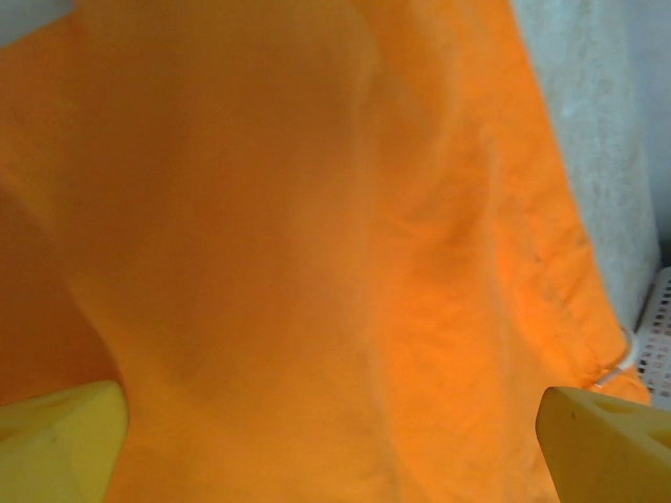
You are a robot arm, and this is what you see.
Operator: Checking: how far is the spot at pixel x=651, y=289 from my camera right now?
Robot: 52.1 centimetres
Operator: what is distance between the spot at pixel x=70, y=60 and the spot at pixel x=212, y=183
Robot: 4.4 centimetres
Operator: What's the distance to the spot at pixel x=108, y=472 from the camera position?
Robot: 8.9 centimetres
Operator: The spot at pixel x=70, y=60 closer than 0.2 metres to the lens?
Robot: Yes
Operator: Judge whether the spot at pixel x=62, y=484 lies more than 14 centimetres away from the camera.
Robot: No
